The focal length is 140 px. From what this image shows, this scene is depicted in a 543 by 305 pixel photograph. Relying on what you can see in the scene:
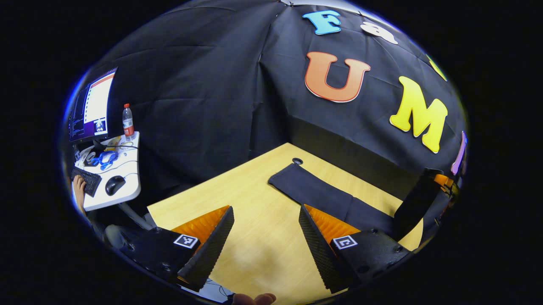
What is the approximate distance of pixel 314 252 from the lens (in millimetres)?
80

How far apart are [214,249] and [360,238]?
0.108m

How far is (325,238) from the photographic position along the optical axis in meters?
0.077

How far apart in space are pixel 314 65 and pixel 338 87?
102mm

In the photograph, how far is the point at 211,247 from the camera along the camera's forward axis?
0.070m

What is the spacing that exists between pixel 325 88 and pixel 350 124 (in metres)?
0.131

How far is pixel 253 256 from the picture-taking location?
15.9cm

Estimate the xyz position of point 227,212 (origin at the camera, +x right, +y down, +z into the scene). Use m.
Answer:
(-0.044, 0.068, 0.122)

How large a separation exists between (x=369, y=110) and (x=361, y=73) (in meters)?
0.118

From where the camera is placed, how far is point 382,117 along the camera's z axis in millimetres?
252

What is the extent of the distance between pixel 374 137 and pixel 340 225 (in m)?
0.317

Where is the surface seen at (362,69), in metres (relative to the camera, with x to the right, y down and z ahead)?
(0.241, -0.252, 0.224)

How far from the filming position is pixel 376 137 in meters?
0.283

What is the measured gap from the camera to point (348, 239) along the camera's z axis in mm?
62

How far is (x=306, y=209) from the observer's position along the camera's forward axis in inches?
5.12

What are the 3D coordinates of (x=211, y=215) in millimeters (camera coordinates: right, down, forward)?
(-59, 68, 112)

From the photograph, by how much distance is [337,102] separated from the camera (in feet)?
1.019
